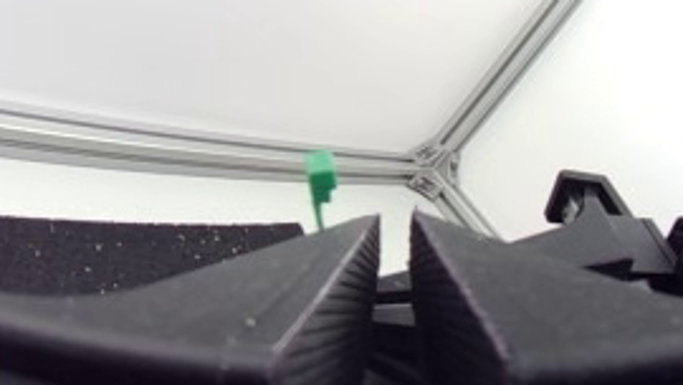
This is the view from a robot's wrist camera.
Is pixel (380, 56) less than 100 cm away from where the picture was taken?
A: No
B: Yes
B: Yes

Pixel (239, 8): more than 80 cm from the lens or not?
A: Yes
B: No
B: No

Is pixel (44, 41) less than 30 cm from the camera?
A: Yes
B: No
B: No

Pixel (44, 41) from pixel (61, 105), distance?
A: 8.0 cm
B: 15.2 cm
A: 8.0 cm

